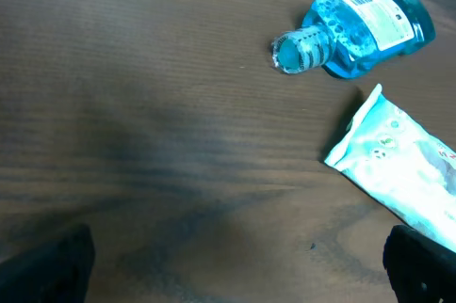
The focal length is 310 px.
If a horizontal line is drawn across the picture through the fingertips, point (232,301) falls below it.
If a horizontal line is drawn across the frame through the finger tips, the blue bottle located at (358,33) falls above it.
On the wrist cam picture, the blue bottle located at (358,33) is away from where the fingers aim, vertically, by 4 cm up.
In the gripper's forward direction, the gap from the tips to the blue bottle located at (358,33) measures 18 cm.
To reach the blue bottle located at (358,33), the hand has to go right.
